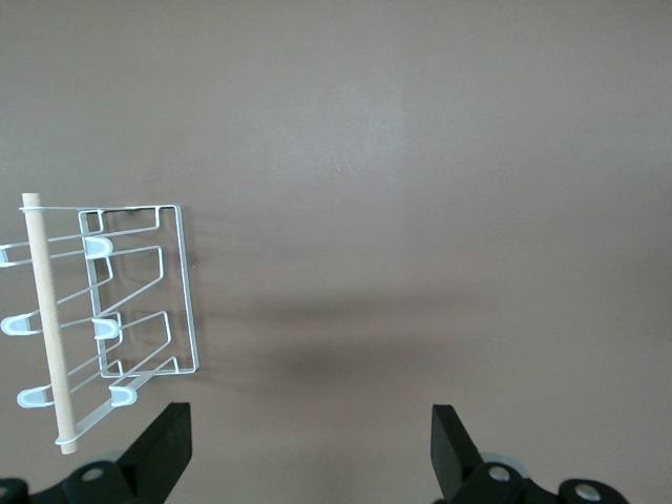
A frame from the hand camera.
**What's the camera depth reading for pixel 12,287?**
55.0 centimeters

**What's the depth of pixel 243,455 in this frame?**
57.5 centimeters

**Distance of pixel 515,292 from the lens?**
53.3 centimeters

